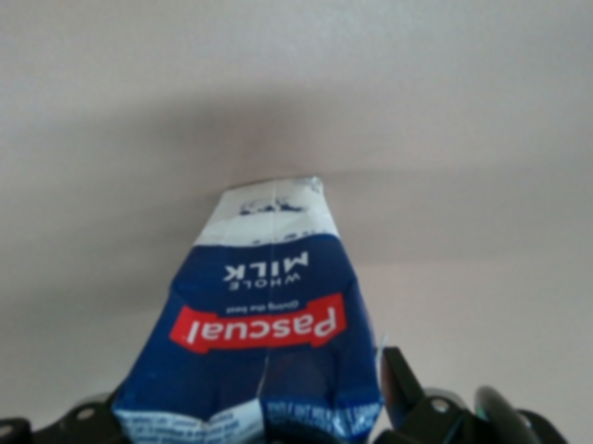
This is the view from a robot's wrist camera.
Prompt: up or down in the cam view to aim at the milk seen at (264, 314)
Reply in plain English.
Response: It's up.

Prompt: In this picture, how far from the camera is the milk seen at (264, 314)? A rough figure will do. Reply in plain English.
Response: Looks like 5 inches.

